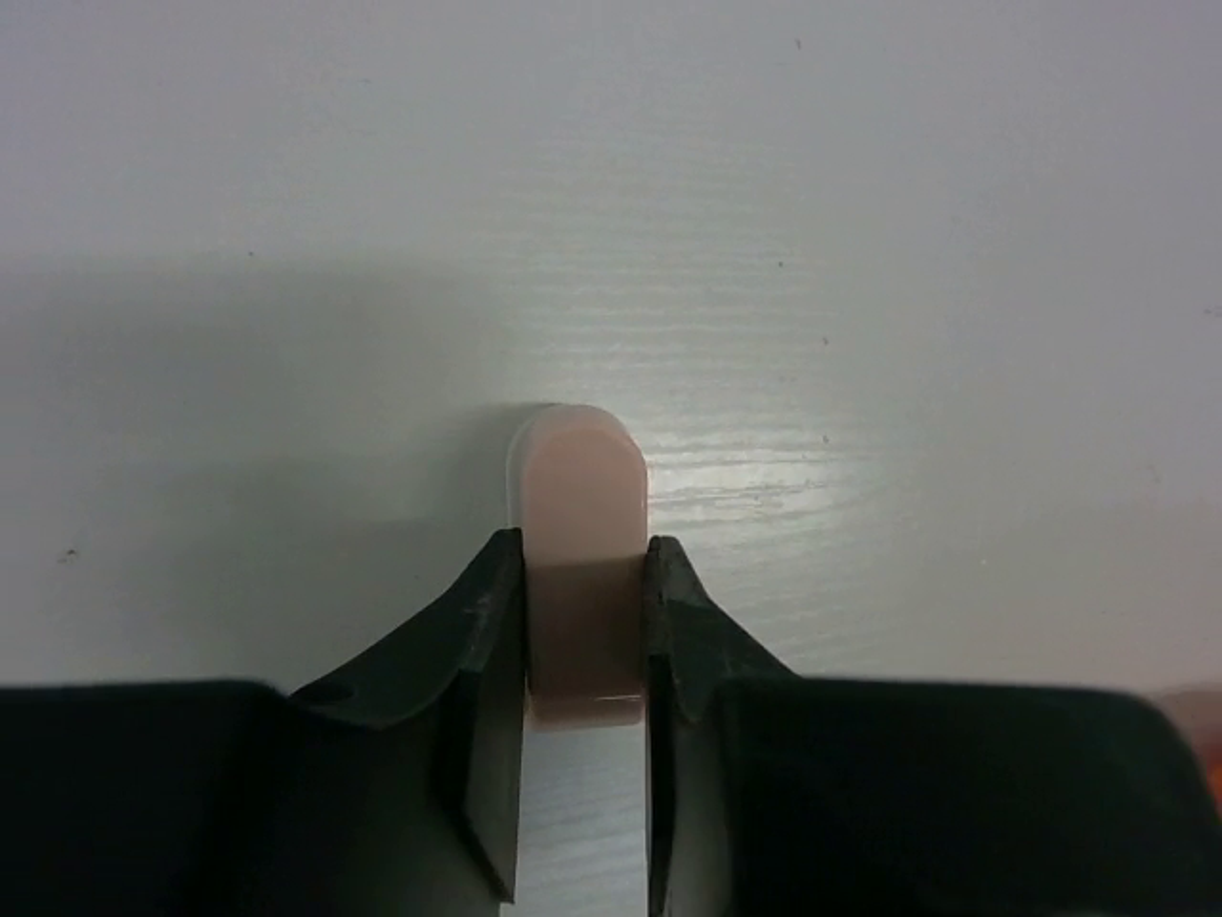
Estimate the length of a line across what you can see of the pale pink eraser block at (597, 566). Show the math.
Real size: about 2.0 cm
Endpoints: (526, 566), (642, 566)
Size in the image = 642 - 526 = 116 px
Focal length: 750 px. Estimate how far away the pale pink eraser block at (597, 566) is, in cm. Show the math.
Distance from the camera = focal length * real size / size in the image = 750 * 2.0 / 116 = 12.9 cm
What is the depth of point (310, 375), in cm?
15.3
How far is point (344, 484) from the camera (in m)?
0.154
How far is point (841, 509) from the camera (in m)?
0.177
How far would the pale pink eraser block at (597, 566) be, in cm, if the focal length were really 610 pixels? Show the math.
Distance from the camera = focal length * real size / size in the image = 610 * 2.0 / 116 = 10.5 cm
